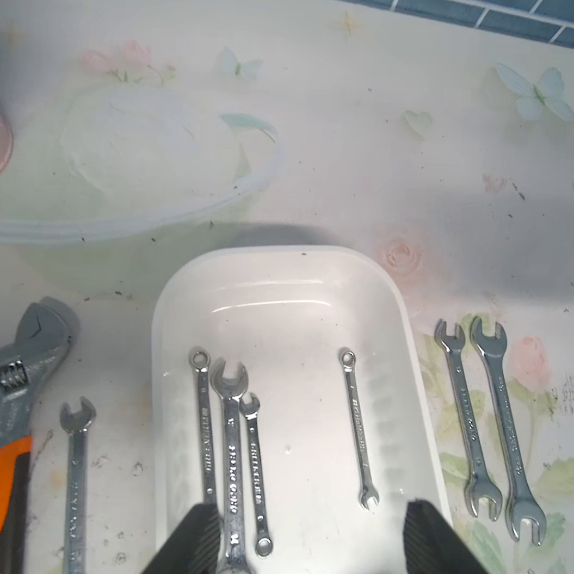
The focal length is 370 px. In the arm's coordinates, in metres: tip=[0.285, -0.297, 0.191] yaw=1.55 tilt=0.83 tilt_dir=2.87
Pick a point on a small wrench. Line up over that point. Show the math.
Small wrench: at (523, 508)
Going straight down, the gripper lands at: (243, 460)
Error right in the image ~ 0.228 m
Error up in the image ~ -0.038 m
Image right, in the arm's axes = (cos(yaw), sin(yaw)) = (cos(1.55), sin(1.55)) = (0.021, 1.000)
Image up, in the arm's axes = (-sin(yaw), cos(yaw)) = (-1.000, 0.021)
Move = error right * image right + error up * image up = 0.228 * (0.021, 1.000) + (-0.038) * (-1.000, 0.021) = (0.043, 0.227) m
Goal = tip + move = (0.285, -0.297) + (0.043, 0.227) = (0.328, -0.070) m
Length of the move = sqrt(0.043**2 + 0.227**2) = 0.231 m
Lined up to begin with (within 0.02 m)? 0.231 >= 0.02, so no
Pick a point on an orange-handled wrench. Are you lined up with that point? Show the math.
Orange-handled wrench: at (15, 370)
Going straight down, the gripper lands at: (243, 460)
Error right in the image ~ -0.149 m
Error up in the image ~ 0.054 m
Image right, in the arm's axes = (cos(yaw), sin(yaw)) = (cos(1.55), sin(1.55)) = (0.021, 1.000)
Image up, in the arm's axes = (-sin(yaw), cos(yaw)) = (-1.000, 0.021)
Move = error right * image right + error up * image up = -0.149 * (0.021, 1.000) + 0.054 * (-1.000, 0.021) = (-0.057, -0.148) m
Goal = tip + move = (0.285, -0.297) + (-0.057, -0.148) = (0.228, -0.445) m
Length of the move = sqrt((-0.057)**2 + (-0.148)**2) = 0.159 m
Lined up (within 0.02 m)? 0.159 >= 0.02, so no
